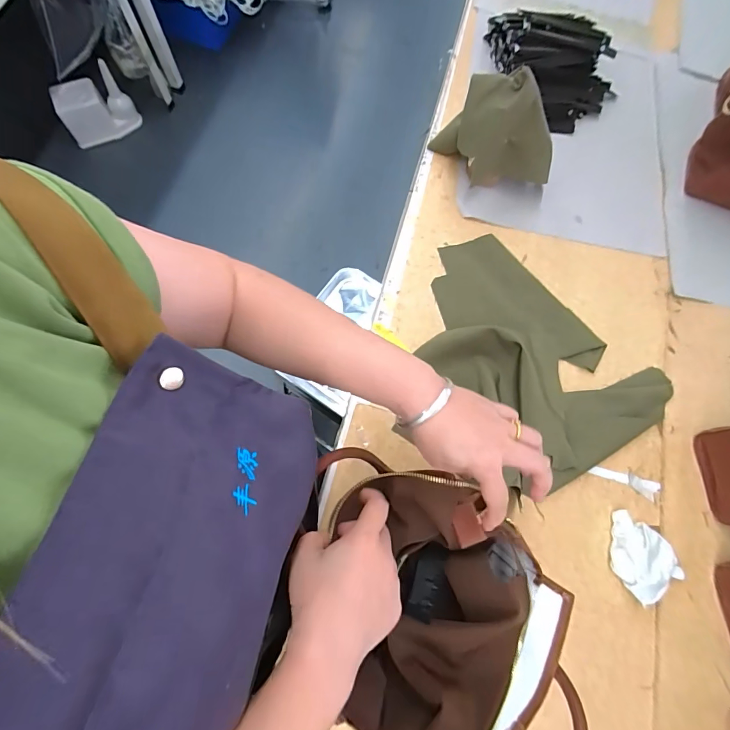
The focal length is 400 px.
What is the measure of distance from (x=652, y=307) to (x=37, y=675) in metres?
0.775

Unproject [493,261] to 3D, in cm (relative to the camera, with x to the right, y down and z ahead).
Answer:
(20.3, -16.2, 63.1)

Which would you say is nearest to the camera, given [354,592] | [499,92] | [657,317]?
[354,592]

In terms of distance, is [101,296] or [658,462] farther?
[658,462]

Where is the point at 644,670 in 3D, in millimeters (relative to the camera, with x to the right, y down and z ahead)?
(339, 369, 485)

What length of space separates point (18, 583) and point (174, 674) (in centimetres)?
7.7

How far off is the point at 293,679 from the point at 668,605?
1.697ft

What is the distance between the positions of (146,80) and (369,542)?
1863 millimetres

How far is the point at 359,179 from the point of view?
1.838m

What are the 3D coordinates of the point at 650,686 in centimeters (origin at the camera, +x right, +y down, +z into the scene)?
(34.1, 38.4, 47.9)

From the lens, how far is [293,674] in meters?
0.248

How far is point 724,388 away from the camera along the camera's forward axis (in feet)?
1.952

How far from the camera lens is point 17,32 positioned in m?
1.051

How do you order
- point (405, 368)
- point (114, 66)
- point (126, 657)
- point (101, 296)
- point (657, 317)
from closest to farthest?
point (126, 657) → point (101, 296) → point (405, 368) → point (657, 317) → point (114, 66)

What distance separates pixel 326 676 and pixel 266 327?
0.783 feet

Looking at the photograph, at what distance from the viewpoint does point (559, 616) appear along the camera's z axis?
14.02 inches

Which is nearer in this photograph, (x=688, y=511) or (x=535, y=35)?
(x=688, y=511)

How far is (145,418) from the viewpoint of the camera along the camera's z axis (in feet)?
0.624

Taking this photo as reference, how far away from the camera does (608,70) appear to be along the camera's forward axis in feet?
2.312

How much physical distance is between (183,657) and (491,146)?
674 millimetres

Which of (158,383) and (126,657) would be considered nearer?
(126,657)

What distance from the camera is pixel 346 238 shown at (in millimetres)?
1789

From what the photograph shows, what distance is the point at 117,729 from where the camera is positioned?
0.500 ft
